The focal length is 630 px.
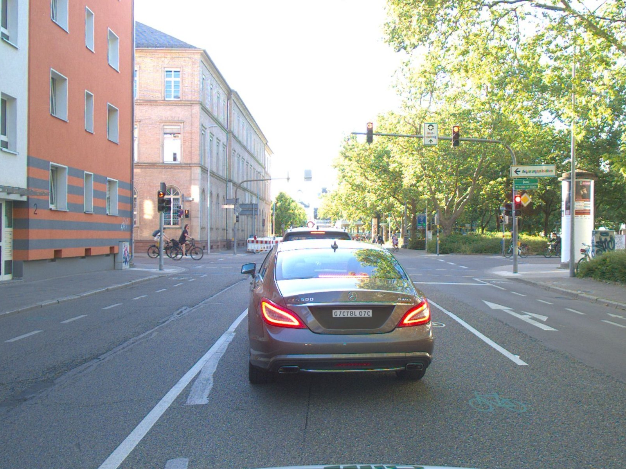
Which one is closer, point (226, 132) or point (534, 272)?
point (534, 272)

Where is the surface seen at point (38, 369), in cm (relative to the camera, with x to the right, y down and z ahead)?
(-319, 150, 752)

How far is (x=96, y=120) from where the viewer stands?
2327 cm

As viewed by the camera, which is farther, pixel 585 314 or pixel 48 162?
pixel 48 162

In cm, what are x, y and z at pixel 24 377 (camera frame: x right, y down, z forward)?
(-314, 149, 703)

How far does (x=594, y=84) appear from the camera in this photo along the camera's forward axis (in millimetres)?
18243

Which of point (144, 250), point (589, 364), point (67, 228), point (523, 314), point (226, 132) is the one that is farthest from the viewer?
point (226, 132)

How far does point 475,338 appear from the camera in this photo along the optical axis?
30.8 ft

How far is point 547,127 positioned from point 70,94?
34.8 m

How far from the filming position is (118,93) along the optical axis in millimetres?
25725

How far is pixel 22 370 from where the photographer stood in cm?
746

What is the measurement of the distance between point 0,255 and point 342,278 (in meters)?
15.1

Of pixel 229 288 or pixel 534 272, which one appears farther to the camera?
pixel 534 272

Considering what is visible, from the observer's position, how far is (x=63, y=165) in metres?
20.5

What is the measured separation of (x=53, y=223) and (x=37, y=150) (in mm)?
2237

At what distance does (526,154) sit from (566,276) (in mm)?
24355

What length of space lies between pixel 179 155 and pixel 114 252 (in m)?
20.6

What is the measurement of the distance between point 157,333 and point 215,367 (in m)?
3.01

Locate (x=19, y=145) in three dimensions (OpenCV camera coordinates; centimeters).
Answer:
(-803, -232, 1765)

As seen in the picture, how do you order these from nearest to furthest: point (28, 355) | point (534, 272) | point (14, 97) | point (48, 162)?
1. point (28, 355)
2. point (14, 97)
3. point (48, 162)
4. point (534, 272)

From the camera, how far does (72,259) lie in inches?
855

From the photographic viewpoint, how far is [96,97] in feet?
76.4

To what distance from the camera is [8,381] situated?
22.8 ft
